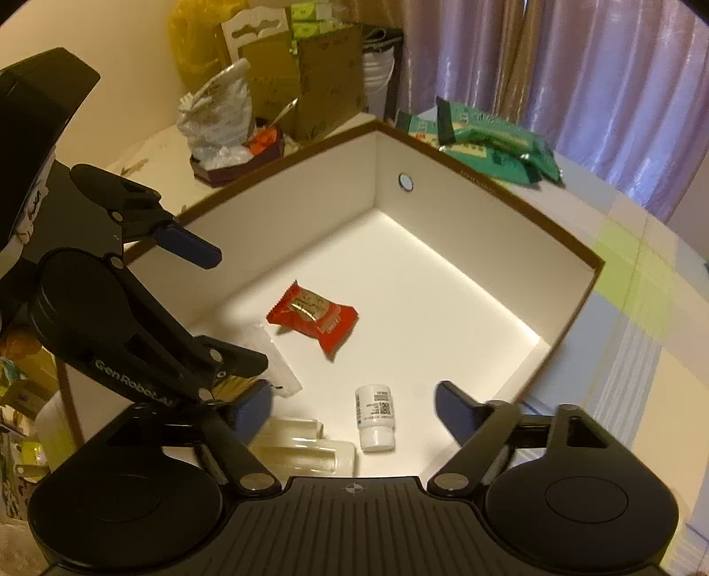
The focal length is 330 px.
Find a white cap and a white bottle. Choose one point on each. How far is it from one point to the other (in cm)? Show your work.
White cap: at (375, 438), depth ≈ 22.2 cm
White bottle: at (375, 413), depth ≈ 22.8 cm
Offset across the image ≈ 1.8 cm
Depth offset = 22.8 - 22.2 = 0.6 cm
Straight-line distance = √(offset across the image² + depth offset²) = √(1.8² + 0.6²) = 1.9 cm
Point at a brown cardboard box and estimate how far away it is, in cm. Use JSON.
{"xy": [323, 76], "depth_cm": 91.9}
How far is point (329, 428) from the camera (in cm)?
24.4
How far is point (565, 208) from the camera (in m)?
0.373
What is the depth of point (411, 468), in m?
0.229
